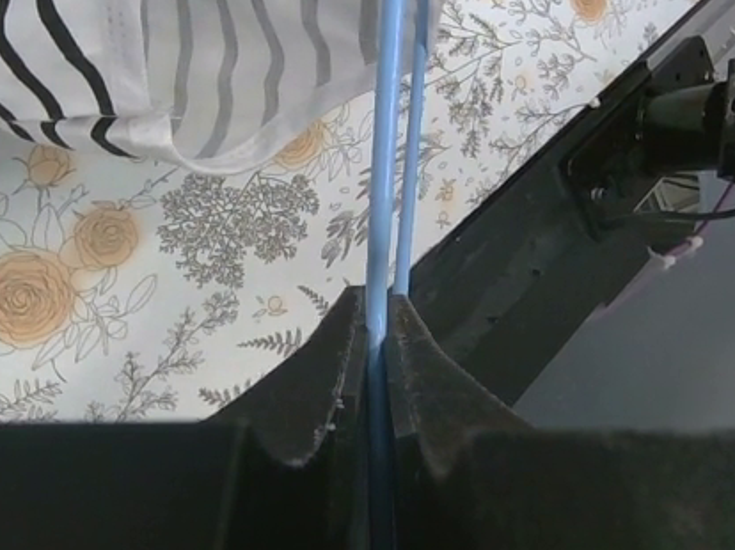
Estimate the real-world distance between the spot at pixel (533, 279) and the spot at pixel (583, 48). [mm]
167mm.
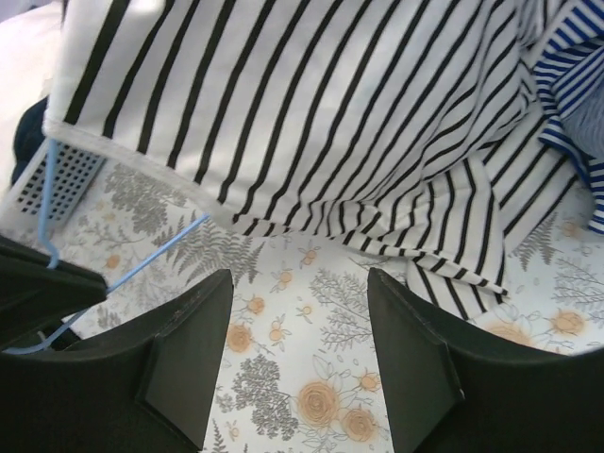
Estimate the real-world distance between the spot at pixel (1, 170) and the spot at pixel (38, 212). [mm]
64mm.
